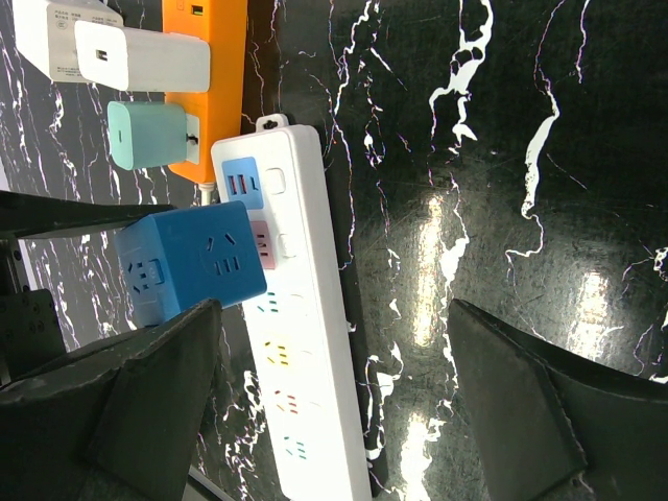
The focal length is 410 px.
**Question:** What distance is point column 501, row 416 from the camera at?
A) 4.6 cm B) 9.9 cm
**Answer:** B) 9.9 cm

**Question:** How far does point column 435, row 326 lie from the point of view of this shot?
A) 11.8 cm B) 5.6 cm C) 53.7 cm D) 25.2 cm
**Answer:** D) 25.2 cm

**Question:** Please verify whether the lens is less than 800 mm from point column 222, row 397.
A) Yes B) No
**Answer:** A) Yes

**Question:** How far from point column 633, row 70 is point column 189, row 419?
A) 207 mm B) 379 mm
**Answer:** A) 207 mm

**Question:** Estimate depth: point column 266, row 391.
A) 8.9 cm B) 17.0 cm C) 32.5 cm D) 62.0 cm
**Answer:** C) 32.5 cm

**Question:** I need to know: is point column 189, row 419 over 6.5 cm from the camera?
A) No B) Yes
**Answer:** B) Yes

